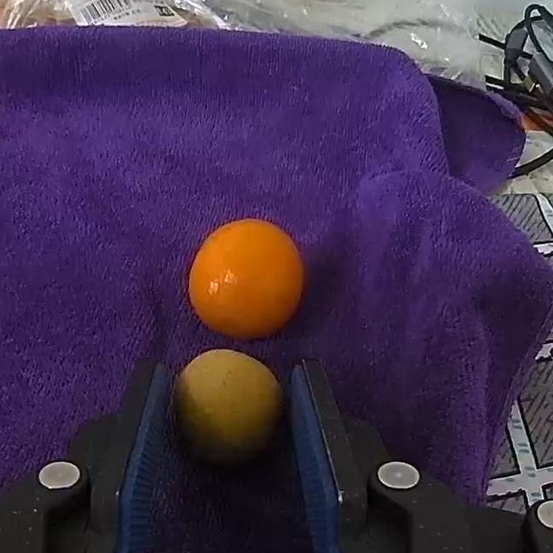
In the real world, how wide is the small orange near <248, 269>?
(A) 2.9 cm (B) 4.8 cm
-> (A)
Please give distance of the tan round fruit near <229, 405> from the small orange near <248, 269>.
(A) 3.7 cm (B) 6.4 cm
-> (A)
